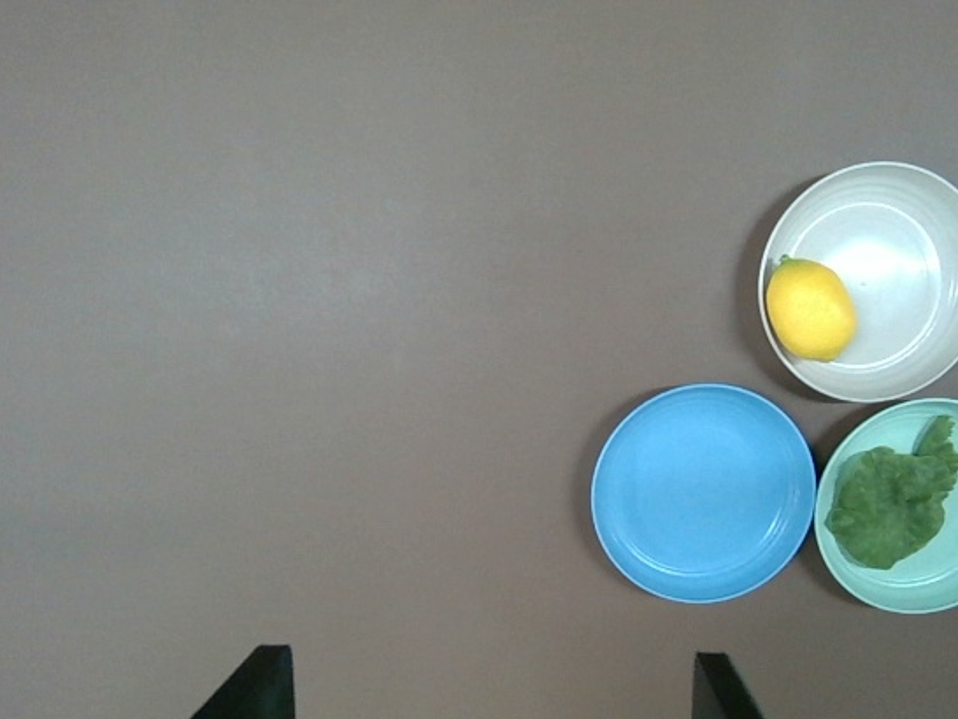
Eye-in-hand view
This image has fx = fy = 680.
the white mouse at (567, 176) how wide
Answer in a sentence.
I can't see the white mouse here.
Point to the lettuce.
(892, 502)
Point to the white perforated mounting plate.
No white perforated mounting plate in view, so I can't say.
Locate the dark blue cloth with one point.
I'd need a view that shows the dark blue cloth, and this one doesn't.
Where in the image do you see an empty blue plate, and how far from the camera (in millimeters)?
(704, 491), 608 mm
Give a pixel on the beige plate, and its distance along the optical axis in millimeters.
(916, 246), 575 mm
